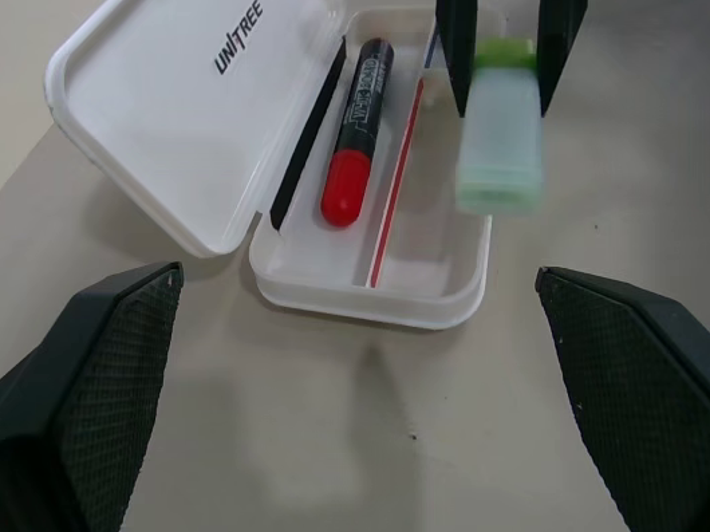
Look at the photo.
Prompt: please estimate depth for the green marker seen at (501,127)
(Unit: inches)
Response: 6.5

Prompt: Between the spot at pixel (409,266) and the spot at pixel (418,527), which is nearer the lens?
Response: spot at pixel (418,527)

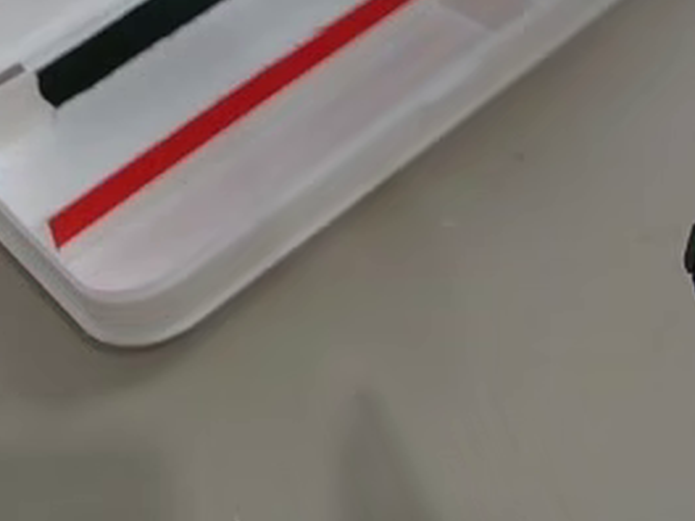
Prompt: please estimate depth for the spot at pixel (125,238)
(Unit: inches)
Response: 9.5

